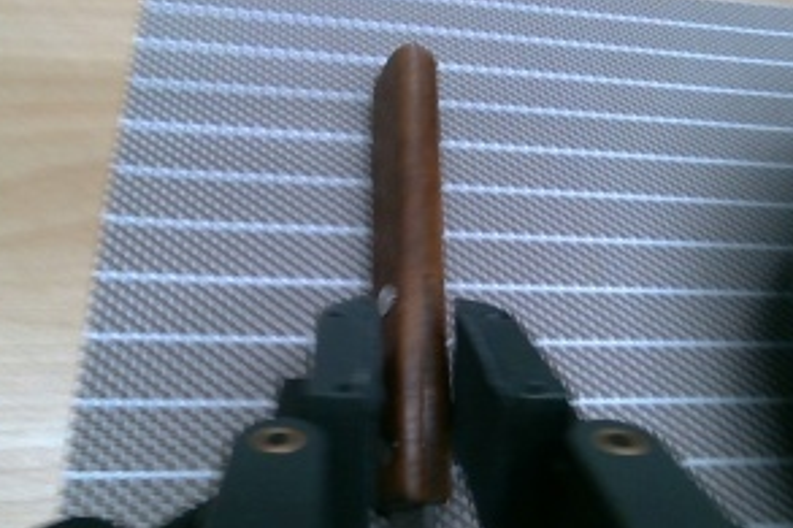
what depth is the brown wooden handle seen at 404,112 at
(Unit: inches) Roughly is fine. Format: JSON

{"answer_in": 4}

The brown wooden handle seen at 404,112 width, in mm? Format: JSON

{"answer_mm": 12}

